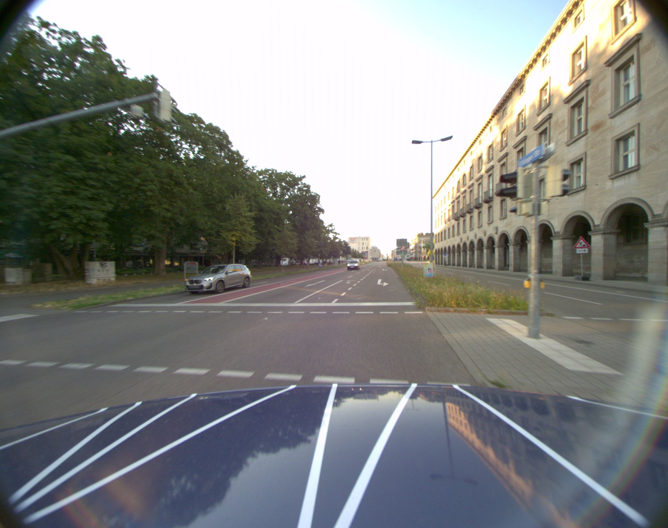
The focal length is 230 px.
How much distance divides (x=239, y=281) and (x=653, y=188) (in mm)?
23468

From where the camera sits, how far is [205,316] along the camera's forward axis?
7.67 meters

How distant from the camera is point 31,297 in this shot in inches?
475

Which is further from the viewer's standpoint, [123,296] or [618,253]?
[618,253]

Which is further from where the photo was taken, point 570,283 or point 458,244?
point 458,244

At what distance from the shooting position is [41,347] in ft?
17.1

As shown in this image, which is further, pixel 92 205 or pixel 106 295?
pixel 106 295

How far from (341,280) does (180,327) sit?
44.9 feet

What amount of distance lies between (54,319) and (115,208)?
351 inches

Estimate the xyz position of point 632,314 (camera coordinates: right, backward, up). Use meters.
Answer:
(8.84, -6.98, -1.42)

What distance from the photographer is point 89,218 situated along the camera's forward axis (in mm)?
11654

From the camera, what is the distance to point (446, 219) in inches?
2189

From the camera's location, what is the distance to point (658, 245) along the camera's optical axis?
1224cm

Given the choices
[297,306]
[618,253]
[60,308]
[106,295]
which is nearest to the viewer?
[297,306]

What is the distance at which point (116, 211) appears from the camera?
15.4 m

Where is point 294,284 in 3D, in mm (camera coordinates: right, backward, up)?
(-3019, -17511, -1315)

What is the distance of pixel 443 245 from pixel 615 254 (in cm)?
4105

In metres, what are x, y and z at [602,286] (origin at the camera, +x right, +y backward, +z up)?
(15.39, -13.49, -1.14)

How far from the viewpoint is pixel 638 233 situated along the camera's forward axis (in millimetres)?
16575

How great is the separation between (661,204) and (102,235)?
2946 centimetres

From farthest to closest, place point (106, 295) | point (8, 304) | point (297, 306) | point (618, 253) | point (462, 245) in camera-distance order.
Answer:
point (462, 245) → point (618, 253) → point (106, 295) → point (8, 304) → point (297, 306)

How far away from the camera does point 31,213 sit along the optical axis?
34.2 ft

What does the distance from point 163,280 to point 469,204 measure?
1700 inches
